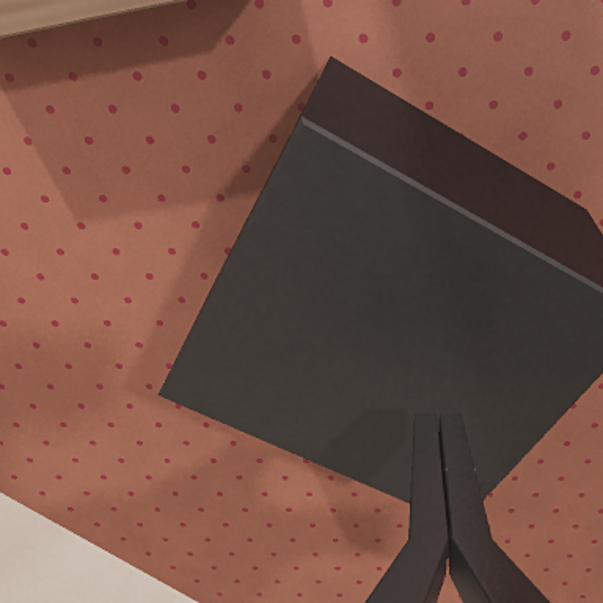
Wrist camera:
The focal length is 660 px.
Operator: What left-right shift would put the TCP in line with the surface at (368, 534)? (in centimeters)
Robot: That's 1.7 cm to the left.
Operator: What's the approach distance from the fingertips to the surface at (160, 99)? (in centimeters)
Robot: 7.7 cm more.
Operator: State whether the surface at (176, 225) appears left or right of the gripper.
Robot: For the surface at (176, 225), it's left.
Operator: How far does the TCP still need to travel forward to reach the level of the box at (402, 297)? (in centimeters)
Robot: About 1.7 cm along the axis.
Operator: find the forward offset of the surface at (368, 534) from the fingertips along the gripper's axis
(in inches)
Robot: Still 2.9 in.
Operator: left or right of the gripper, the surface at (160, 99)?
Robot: Confirmed: left.
